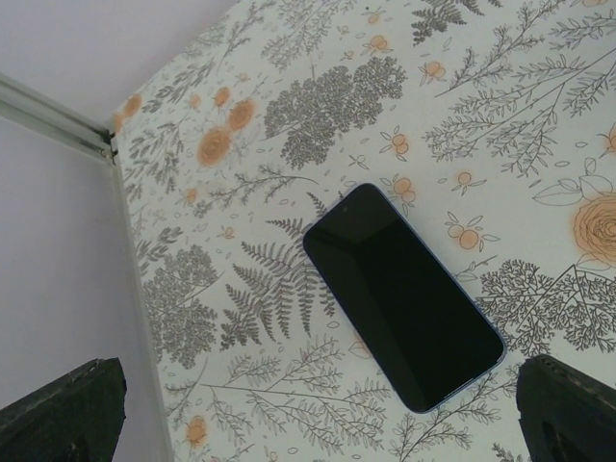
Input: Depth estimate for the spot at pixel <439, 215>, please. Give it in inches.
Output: 11
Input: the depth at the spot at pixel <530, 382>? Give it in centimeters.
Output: 9
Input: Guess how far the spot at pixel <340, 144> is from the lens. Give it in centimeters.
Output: 33
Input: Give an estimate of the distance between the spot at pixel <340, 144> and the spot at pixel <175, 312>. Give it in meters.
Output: 0.21
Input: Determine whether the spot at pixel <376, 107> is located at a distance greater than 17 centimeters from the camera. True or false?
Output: True
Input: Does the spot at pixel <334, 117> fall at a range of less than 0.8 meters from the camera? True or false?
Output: True
